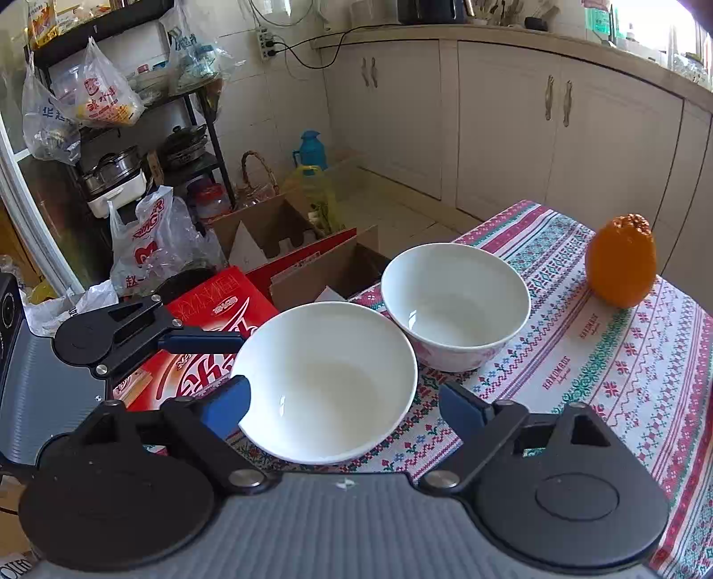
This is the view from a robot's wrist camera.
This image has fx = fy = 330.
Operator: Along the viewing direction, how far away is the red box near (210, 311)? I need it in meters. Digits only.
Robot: 0.521
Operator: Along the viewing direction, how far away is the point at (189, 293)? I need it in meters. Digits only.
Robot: 0.570
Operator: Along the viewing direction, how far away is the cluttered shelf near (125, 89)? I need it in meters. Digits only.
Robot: 0.705
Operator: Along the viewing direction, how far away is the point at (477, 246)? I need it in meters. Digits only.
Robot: 0.335
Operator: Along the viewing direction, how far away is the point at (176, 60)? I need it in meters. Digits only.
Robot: 0.761
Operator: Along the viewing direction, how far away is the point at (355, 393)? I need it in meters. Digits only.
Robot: 0.221
